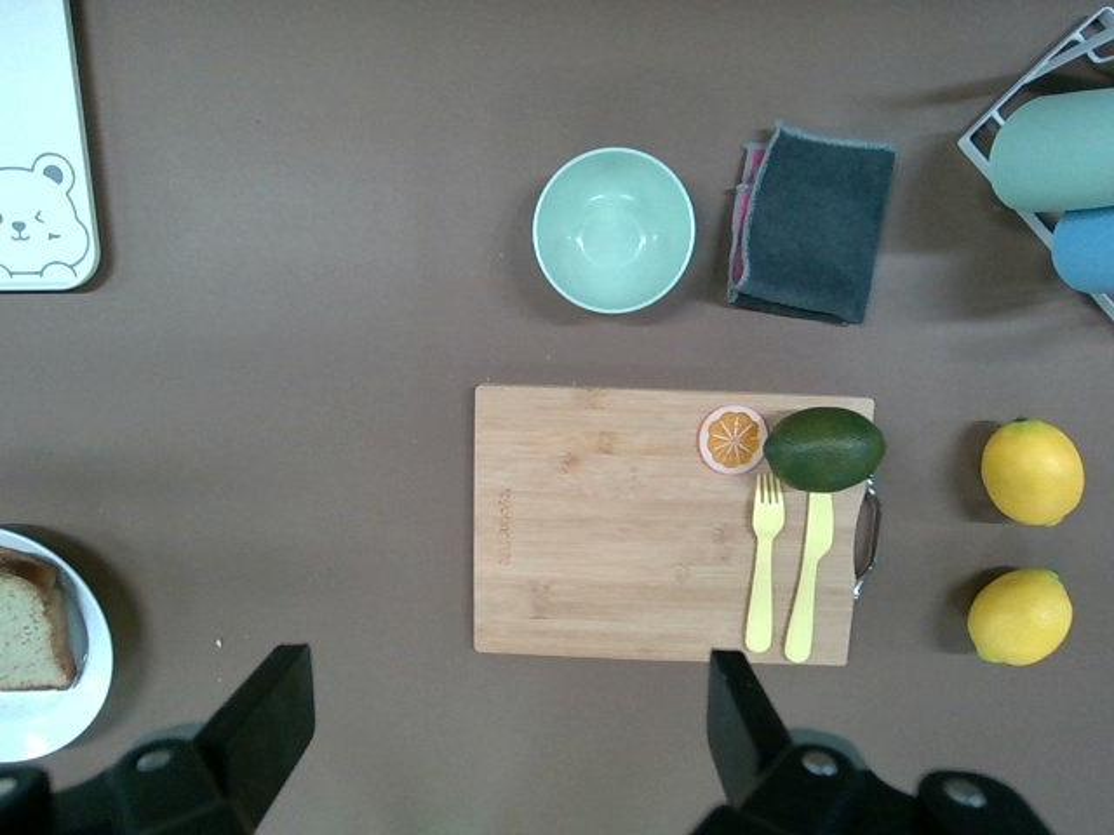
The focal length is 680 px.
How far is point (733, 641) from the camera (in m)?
0.585
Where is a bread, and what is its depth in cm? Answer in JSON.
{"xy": [37, 656], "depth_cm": 57.6}
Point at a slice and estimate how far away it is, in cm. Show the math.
Pixel: (733, 434)
Opposite edges: (732, 406), (732, 474)
Size in pixels = 474 - 406 = 68 px
Physical size ≈ 5.6 cm
Distance from the camera = focal length * physical size / size in pixels = 680 * 5.6 / 68 = 56.0 cm
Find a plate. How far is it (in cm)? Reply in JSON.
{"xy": [40, 721], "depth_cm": 61.3}
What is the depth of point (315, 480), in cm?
59.0
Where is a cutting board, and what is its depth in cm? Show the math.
Pixel: (613, 548)
Opposite edges: (667, 658), (674, 392)
Size in pixels = sqrt((674 - 667)^2 + (658 - 392)^2) = 266 px
Physical size ≈ 23.5 cm
Distance from the camera = focal length * physical size / size in pixels = 680 * 23.5 / 266 = 60.1 cm
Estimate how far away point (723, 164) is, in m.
0.537
